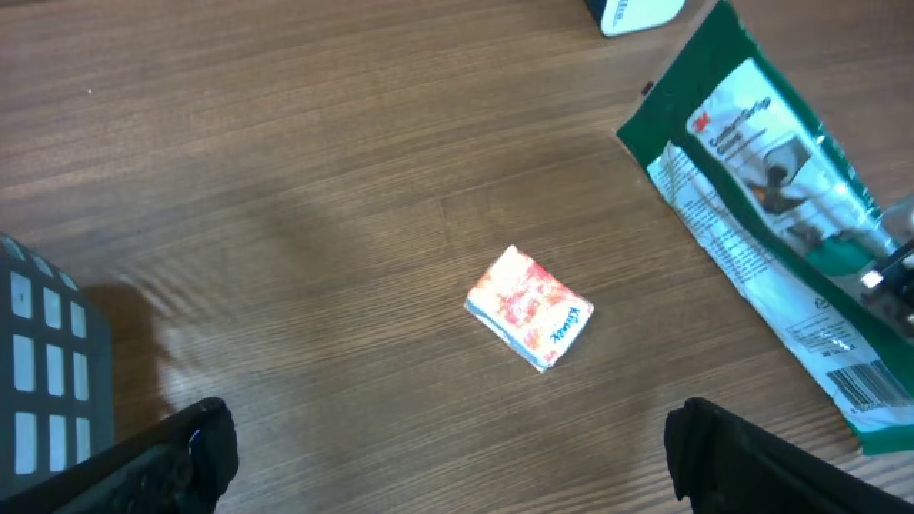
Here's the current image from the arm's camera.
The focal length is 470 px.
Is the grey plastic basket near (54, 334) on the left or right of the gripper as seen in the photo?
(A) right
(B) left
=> (B)
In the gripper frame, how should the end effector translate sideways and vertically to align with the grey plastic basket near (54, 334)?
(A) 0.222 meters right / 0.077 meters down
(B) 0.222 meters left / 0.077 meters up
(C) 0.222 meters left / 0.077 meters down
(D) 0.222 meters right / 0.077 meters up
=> (C)
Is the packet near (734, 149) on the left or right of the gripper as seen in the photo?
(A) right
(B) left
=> (A)
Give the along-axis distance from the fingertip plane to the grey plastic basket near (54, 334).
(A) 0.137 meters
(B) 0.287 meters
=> (A)
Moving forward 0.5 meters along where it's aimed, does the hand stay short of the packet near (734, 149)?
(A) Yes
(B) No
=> (B)
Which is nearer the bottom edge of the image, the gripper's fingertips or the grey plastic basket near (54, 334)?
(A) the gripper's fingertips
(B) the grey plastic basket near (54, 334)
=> (A)
